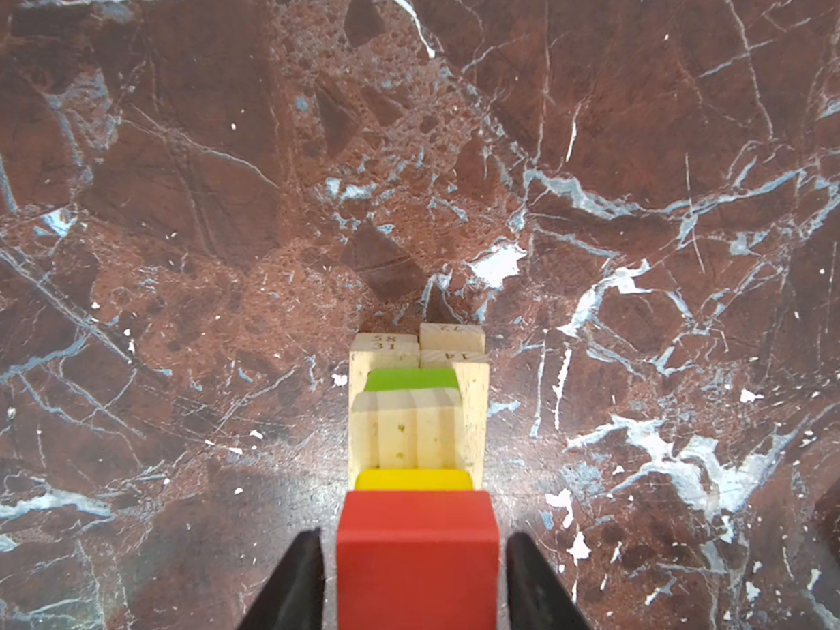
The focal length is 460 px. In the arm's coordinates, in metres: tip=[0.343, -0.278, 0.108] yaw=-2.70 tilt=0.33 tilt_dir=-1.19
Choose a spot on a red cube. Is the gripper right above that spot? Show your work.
Red cube: pixel (417, 593)
Where the gripper would land: (415, 565)
Offset right in the picture ≈ 0.000 m
Offset up in the picture ≈ 0.002 m
Picture right, in the arm's axes = (cos(yaw), sin(yaw)) = (cos(-2.70), sin(-2.70)) = (-0.904, -0.427)
Picture up, in the arm's axes = (-sin(yaw), cos(yaw)) = (0.427, -0.904)
Move = offset right × picture right + offset up × picture up = 0.000 × (-0.904, -0.427) + 0.002 × (0.427, -0.904) = (0.001, -0.002) m
Target = tip + move = (0.343, -0.278) + (0.001, -0.002) = (0.344, -0.280) m
Length of the move = √(0.001² + (-0.002)²) = 0.002 m
Lined up (within 0.02 m)? 0.002 < 0.02, so yes
